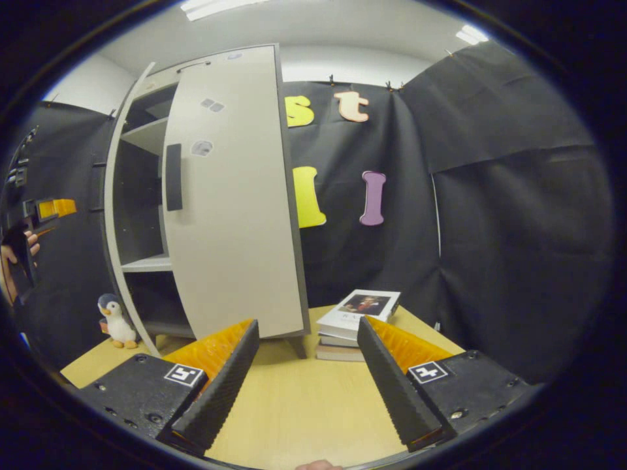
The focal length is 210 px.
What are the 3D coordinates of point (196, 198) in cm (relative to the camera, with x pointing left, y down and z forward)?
(21.5, -7.8, 33.8)

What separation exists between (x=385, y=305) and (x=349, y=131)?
865mm

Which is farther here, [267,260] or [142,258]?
[142,258]

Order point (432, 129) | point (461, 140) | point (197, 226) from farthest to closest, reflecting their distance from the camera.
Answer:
point (432, 129)
point (461, 140)
point (197, 226)

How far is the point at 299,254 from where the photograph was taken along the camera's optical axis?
421 mm

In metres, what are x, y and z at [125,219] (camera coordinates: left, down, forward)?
(0.539, -0.056, 0.421)

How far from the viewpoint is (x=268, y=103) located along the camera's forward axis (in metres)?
0.367

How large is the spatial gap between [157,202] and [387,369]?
32.81 inches

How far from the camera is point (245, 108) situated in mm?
349

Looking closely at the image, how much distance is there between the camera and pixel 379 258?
0.981 meters

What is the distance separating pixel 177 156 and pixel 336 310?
0.574m

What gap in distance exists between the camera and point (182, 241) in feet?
1.099

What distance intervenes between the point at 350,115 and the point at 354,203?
1.802ft

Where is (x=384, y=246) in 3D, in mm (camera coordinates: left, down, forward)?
(-346, 61, 977)

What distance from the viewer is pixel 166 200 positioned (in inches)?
11.83

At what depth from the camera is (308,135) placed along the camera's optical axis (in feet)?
2.916

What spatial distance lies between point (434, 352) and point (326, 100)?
1249 mm

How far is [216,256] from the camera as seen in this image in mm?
362

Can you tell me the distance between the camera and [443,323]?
2.963 ft

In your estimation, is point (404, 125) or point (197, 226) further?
point (404, 125)

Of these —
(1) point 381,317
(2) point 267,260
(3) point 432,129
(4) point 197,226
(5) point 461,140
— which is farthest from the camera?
(3) point 432,129

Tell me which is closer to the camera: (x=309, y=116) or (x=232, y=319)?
(x=232, y=319)

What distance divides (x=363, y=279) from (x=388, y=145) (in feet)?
2.566
